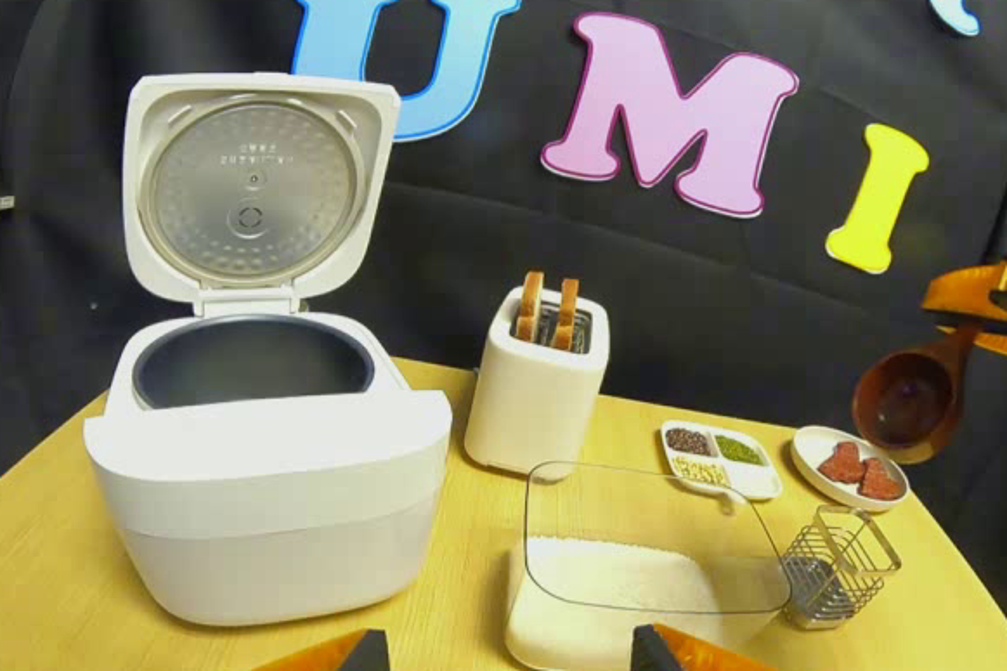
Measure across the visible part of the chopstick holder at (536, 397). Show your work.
True span: about 12.0 cm
Edges: (481, 362), (598, 391)
Apparent span = sqrt((598 - 481)^2 + (391 - 362)^2) = 121 px
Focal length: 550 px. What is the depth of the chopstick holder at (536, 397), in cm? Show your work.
Depth = focal length * true span / apparent span = 550 * 12.0 / 121 = 54.5 cm
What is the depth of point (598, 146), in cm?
69.7
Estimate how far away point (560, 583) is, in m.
0.437
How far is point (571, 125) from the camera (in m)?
0.683
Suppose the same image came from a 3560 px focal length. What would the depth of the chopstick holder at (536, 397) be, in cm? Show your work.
Depth = focal length * true span / apparent span = 3560 * 12.0 / 121 = 353.1 cm
